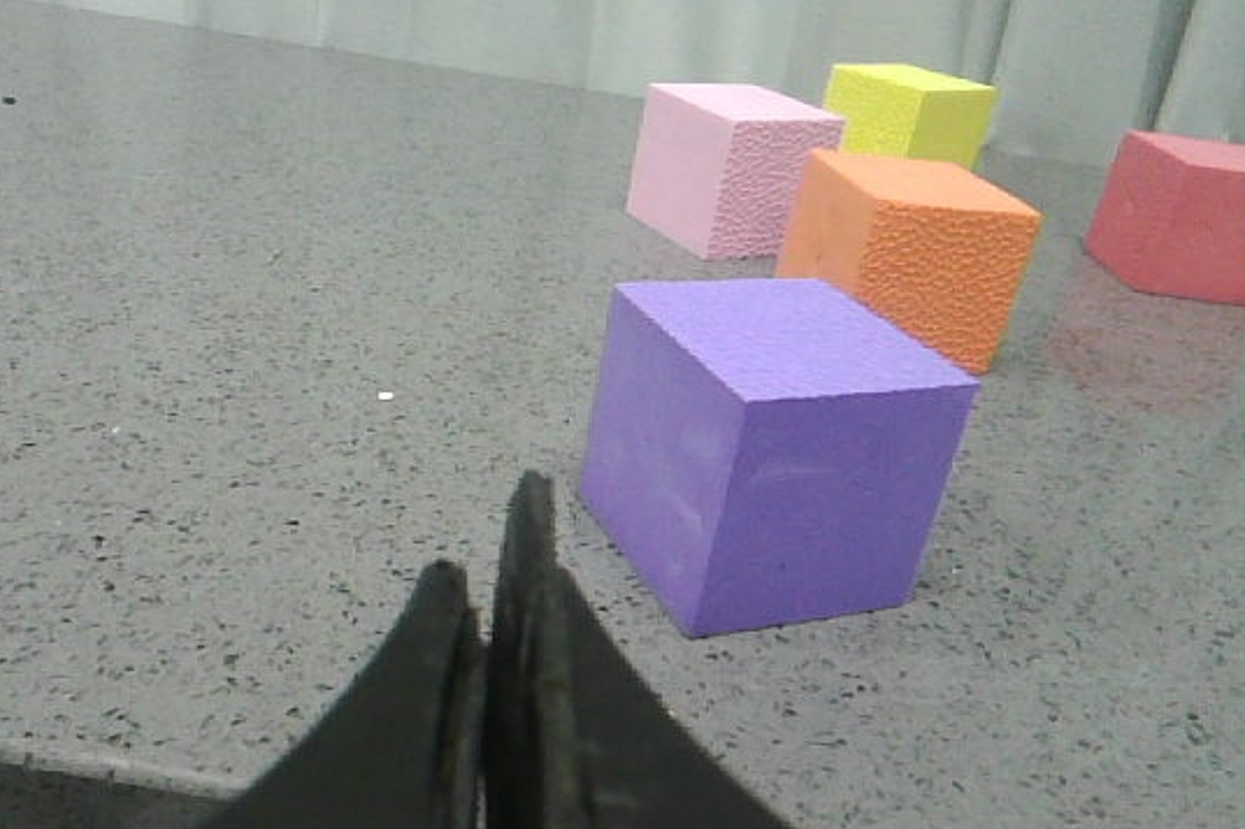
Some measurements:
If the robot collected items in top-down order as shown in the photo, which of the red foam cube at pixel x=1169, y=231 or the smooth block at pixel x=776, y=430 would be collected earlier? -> the red foam cube
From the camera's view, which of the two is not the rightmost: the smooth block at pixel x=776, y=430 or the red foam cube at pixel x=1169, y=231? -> the smooth block
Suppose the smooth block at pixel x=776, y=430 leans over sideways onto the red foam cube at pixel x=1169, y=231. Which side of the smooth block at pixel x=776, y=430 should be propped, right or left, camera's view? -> right
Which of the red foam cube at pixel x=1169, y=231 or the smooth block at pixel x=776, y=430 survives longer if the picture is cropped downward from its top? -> the smooth block
